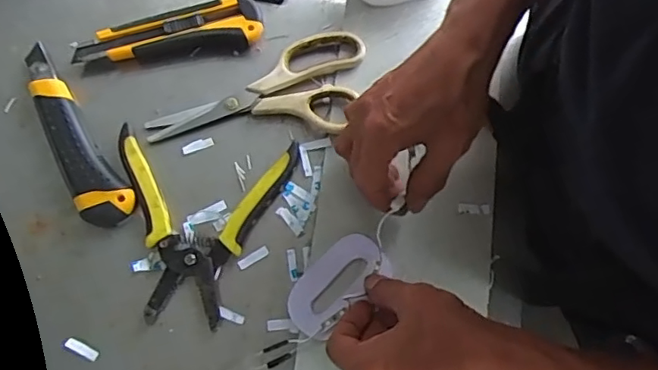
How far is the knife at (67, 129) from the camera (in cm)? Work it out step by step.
Edge pixels: (26, 56), (127, 218)
Physical size parallel to the image plane ≈ 15.3 cm
Size in pixels = √((127 − 26)² + (218 − 56)²) = 191 px
Focal length ≈ 570 px
Distance from the camera = focal length × physical size / size in pixels = 570 × 15.3 / 191 = 45.7 cm
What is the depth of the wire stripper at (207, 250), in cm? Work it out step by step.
Edge pixels: (297, 143), (149, 324)
Physical size parallel to the image plane ≈ 18.1 cm
Size in pixels = √((297 − 149)² + (324 − 143)²) = 234 px
Distance from the camera = focal length × physical size / size in pixels = 570 × 18.1 / 234 = 44.1 cm
